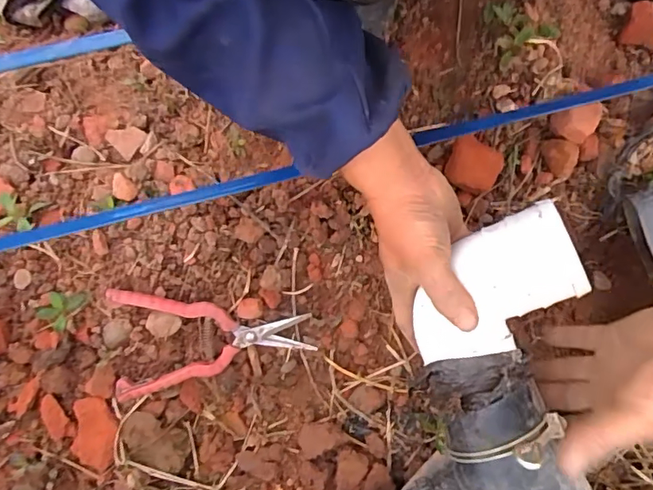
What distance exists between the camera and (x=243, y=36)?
0.324 meters

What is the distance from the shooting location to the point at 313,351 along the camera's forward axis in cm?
48.6

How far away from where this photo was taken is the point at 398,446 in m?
0.486

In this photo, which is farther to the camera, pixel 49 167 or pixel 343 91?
pixel 49 167

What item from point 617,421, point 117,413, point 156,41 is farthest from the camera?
point 117,413

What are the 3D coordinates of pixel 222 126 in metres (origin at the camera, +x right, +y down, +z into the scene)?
(-0.105, -0.121, 0.521)

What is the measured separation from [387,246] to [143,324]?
0.838 ft

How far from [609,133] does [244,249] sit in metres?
0.371

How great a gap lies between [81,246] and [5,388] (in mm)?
149

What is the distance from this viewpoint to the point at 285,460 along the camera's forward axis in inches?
19.44

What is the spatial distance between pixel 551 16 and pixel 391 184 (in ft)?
1.060

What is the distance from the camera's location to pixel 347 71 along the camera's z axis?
331 mm

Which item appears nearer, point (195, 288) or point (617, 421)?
point (617, 421)

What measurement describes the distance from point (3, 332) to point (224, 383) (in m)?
0.207

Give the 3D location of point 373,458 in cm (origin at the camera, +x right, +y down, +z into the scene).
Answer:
(4.5, 20.1, 46.9)

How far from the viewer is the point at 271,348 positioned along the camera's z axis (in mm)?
492

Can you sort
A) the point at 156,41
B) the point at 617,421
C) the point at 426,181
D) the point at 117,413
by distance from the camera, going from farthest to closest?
1. the point at 117,413
2. the point at 426,181
3. the point at 156,41
4. the point at 617,421

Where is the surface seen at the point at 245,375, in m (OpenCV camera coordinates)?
(-0.078, 0.127, 0.494)

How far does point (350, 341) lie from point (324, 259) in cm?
8.4

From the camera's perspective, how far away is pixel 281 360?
484 millimetres

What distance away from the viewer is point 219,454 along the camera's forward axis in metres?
0.487

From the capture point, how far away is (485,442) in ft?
1.104

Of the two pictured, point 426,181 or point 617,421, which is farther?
point 426,181
